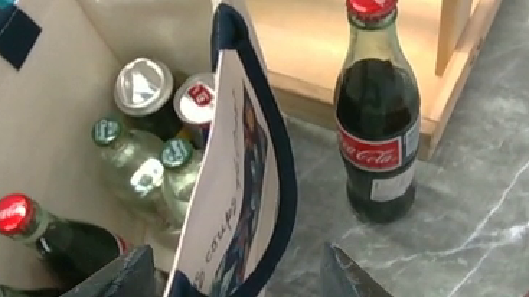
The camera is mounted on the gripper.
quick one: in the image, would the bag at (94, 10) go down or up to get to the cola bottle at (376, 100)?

Down.

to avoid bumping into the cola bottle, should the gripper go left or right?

Left.

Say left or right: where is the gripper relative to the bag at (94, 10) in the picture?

Right.

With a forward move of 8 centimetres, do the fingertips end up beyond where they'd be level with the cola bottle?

No.

